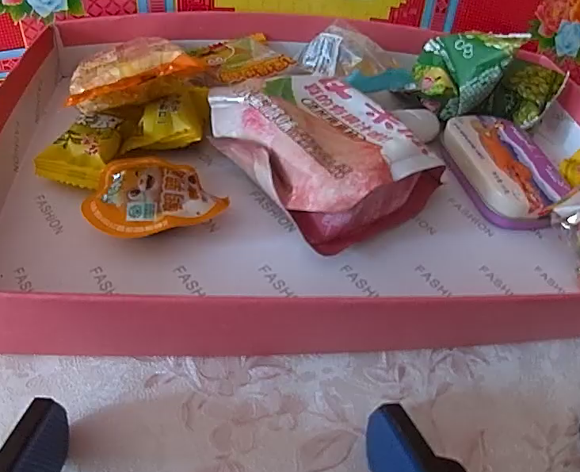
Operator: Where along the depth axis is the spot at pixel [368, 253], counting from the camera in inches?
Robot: About 6.4 inches.
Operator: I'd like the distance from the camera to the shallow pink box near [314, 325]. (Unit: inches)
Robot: About 4.6 inches.
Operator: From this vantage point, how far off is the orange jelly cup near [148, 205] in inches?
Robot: About 5.6 inches.
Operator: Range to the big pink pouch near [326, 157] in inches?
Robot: About 5.8 inches.
